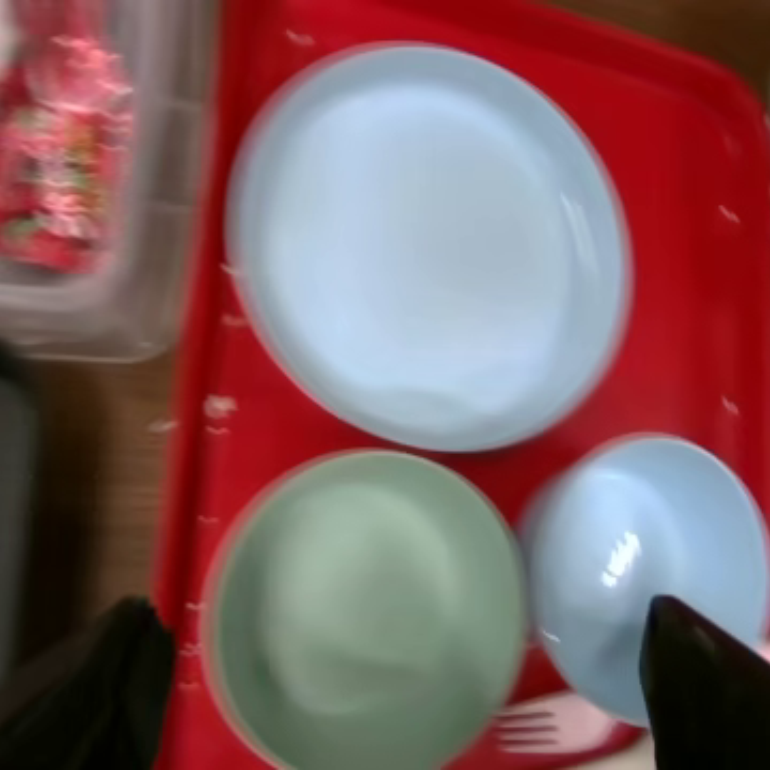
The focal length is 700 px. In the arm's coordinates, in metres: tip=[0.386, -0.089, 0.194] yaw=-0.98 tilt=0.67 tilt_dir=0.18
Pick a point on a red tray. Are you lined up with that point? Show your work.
Red tray: at (670, 118)
Going straight down, the gripper lands at: (260, 540)
Gap right in the image ≈ 0.212 m
Gap up in the image ≈ 0.225 m
Image right, in the arm's axes = (cos(yaw), sin(yaw)) = (cos(-0.98), sin(-0.98)) = (0.557, -0.830)
Image up, in the arm's axes = (-sin(yaw), cos(yaw)) = (0.830, 0.557)
Move = gap right × image right + gap up × image up = 0.212 × (0.557, -0.830) + 0.225 × (0.830, 0.557) = (0.305, -0.051) m
Goal = tip + move = (0.386, -0.089) + (0.305, -0.051) = (0.691, -0.140) m
Distance to move = √(0.305² + (-0.051)²) = 0.309 m
Lined up (within 0.02 m)? 0.309 ≥ 0.02, so no
